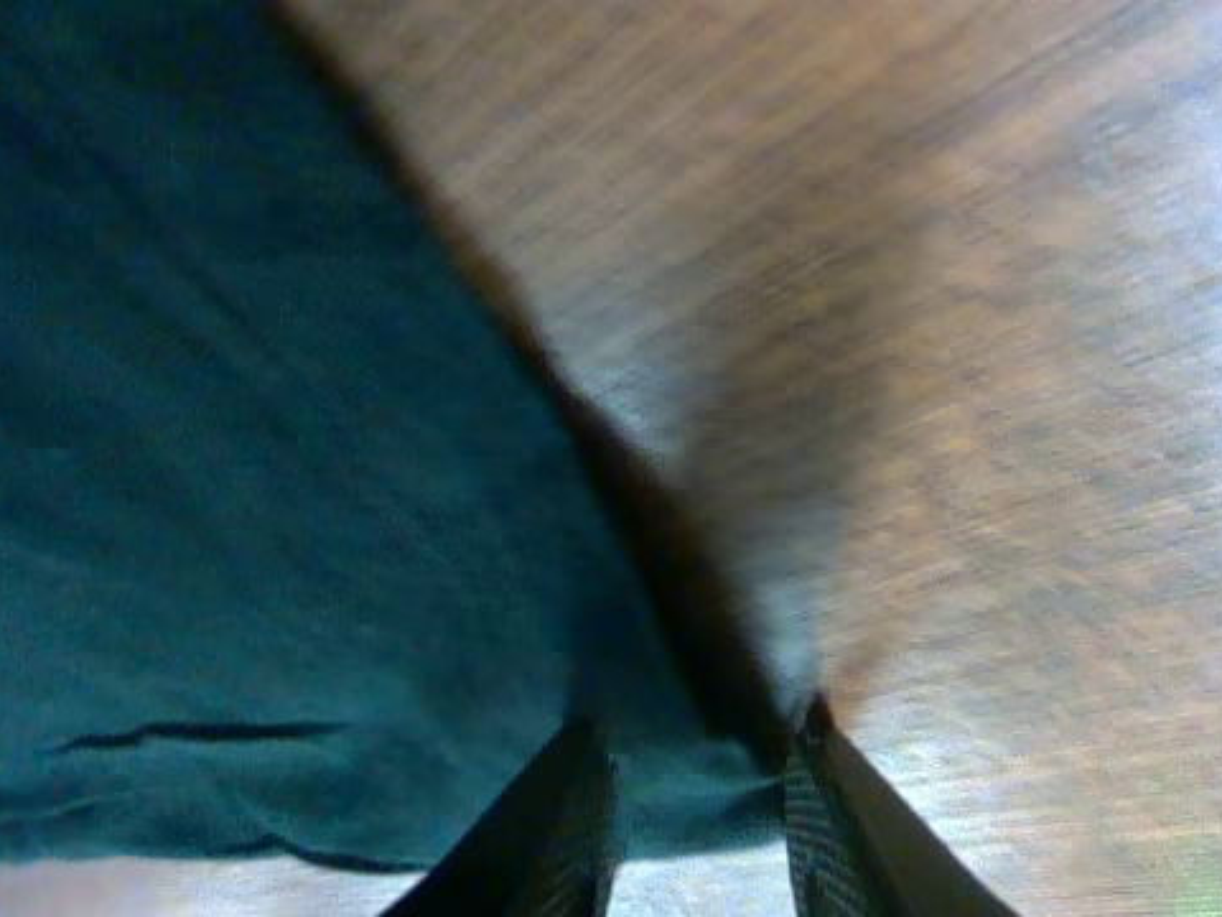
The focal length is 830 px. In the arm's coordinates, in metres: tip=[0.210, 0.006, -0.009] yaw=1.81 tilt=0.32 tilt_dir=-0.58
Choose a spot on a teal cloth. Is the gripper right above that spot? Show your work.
Teal cloth: at (266, 594)
Where the gripper would land: (699, 749)
Offset right in the image ≈ -0.056 m
Offset up in the image ≈ 0.010 m
Image right, in the arm's axes = (cos(yaw), sin(yaw)) = (cos(1.81), sin(1.81)) = (-0.237, 0.972)
Image up, in the arm's axes = (-sin(yaw), cos(yaw)) = (-0.972, -0.237)
Move = offset right × image right + offset up × image up = -0.056 × (-0.237, 0.972) + 0.010 × (-0.972, -0.237) = (0.004, -0.057) m
New position = tip + move = (0.210, 0.006) + (0.004, -0.057) = (0.214, -0.051) m
Distance to move = √(0.004² + (-0.057)²) = 0.057 m
Lined up (within 0.02 m)? 0.057 ≥ 0.02, so no
